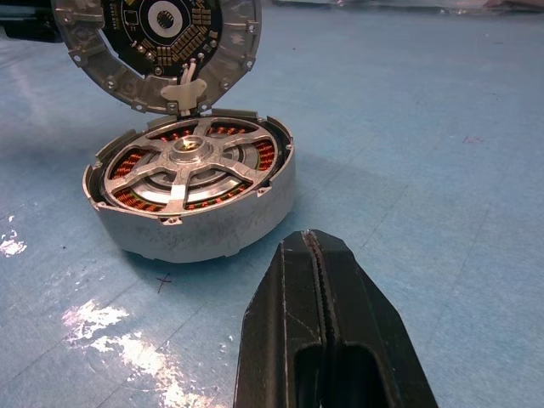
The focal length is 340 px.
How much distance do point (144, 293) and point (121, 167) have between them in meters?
0.066

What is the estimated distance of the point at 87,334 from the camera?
0.126 meters

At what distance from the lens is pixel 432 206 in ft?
0.552

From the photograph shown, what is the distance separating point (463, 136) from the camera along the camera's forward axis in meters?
0.216

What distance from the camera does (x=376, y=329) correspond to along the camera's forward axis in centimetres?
6.2

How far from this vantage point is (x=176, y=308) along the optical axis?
0.132m

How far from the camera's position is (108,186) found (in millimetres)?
148

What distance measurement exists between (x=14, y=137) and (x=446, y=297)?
0.327 m

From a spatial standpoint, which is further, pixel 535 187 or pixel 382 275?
pixel 535 187

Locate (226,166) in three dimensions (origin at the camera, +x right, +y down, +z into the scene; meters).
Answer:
(-0.018, -0.017, 0.150)

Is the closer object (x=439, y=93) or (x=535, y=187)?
(x=535, y=187)

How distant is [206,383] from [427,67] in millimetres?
335

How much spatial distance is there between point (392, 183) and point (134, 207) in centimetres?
13.3

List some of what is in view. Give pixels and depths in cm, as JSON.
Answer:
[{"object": "spoked rotor", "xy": [188, 166], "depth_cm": 15.0}]

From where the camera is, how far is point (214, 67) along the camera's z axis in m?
0.183

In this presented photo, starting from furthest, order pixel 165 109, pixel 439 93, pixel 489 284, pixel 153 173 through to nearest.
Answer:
pixel 439 93 → pixel 165 109 → pixel 153 173 → pixel 489 284

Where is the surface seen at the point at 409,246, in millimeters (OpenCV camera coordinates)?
(63, 19, 149)

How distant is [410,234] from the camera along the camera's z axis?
15.5 centimetres
